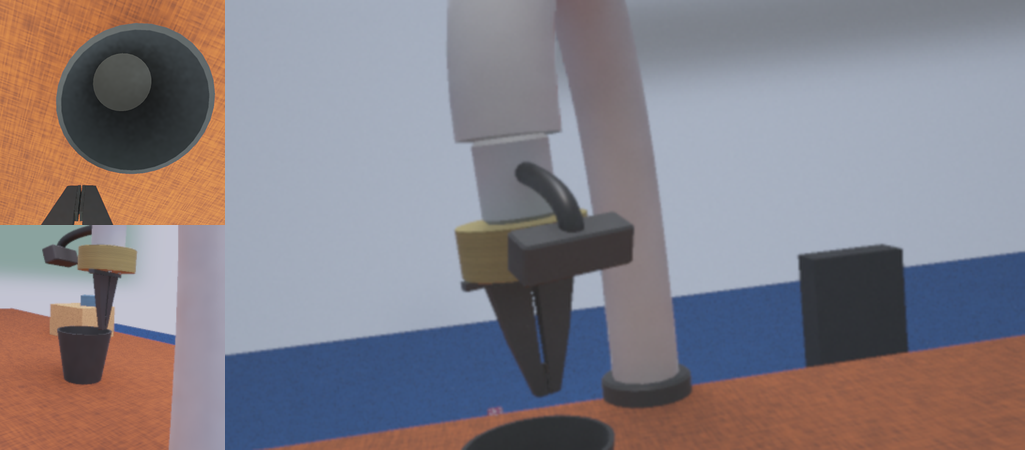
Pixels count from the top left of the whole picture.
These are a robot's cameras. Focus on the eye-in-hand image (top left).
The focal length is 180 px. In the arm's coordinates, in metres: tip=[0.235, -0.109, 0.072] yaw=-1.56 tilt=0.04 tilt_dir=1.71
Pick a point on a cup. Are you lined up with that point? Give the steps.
Cup: pixel (135, 98)
Spot straight below the gripper: (92, 127)
Offset right in the picture ≈ 0.043 m
Offset up in the picture ≈ 0.034 m
Picture right, in the arm's axes = (cos(yaw), sin(yaw)) = (cos(-1.56), sin(-1.56)) = (0.011, -1.000)
Picture up, in the arm's axes = (-sin(yaw), cos(yaw)) = (1.000, 0.011)
Move = offset right · picture right + offset up · picture up = 0.043 · (0.011, -1.000) + 0.034 · (1.000, 0.011) = (0.034, -0.043) m
Goal = tip + move = (0.235, -0.109) + (0.034, -0.043) = (0.269, -0.152) m
Distance to move = √(0.034² + (-0.043)²) = 0.055 m
Lined up (within 0.02 m)? 0.055 ≥ 0.02, so no
